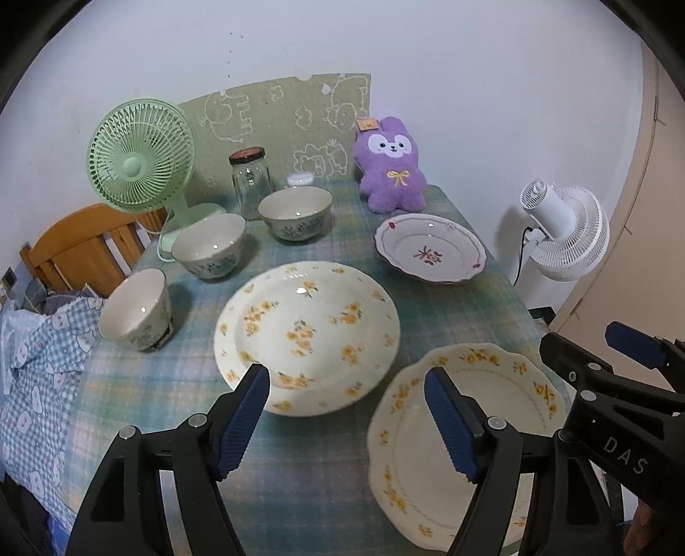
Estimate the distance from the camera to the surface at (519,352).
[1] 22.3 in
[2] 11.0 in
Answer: [2] 11.0 in
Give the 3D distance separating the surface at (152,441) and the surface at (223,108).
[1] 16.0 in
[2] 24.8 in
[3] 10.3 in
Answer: [2] 24.8 in
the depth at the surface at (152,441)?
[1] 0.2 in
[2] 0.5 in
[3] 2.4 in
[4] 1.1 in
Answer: [3] 2.4 in
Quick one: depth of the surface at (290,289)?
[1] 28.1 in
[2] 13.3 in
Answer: [2] 13.3 in
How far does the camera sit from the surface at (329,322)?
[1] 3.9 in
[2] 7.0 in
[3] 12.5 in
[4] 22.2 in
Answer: [3] 12.5 in
